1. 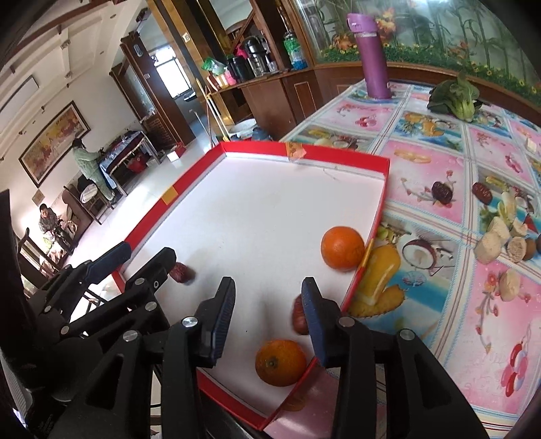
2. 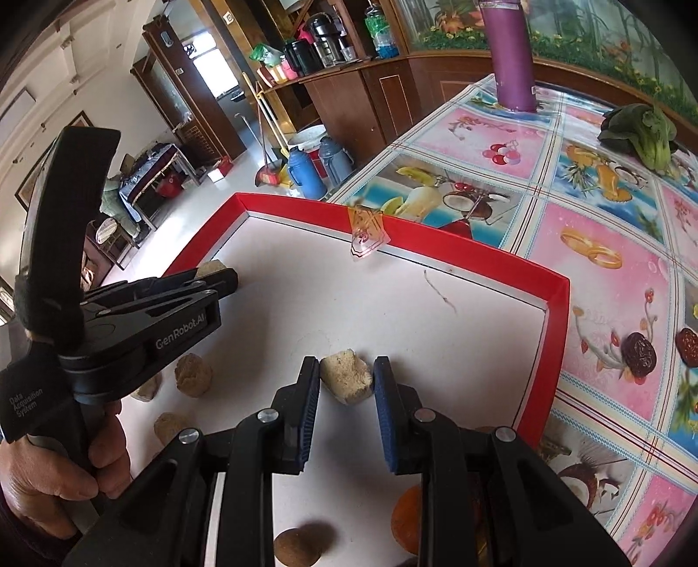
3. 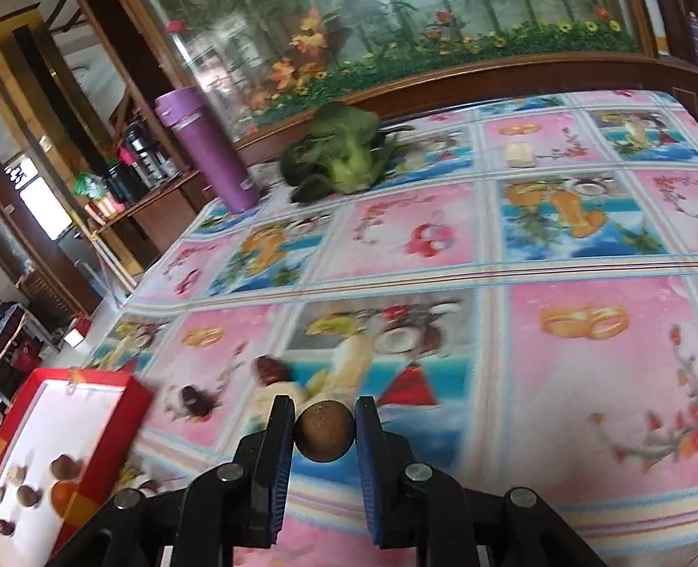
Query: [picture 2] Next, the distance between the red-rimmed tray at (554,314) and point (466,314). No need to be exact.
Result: The distance from the red-rimmed tray at (554,314) to point (466,314) is 49 mm.
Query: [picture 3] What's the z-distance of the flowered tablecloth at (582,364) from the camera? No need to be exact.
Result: The flowered tablecloth at (582,364) lies at roughly 140 mm from the camera.
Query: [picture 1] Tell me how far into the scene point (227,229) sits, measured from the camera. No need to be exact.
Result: Measured from the camera, point (227,229) is 222 mm away.
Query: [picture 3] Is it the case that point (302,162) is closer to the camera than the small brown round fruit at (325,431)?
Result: No.
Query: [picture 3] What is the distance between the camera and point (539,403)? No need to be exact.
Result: Point (539,403) is at a depth of 136 mm.
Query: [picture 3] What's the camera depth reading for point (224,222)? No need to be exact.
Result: The camera depth at point (224,222) is 504 mm.
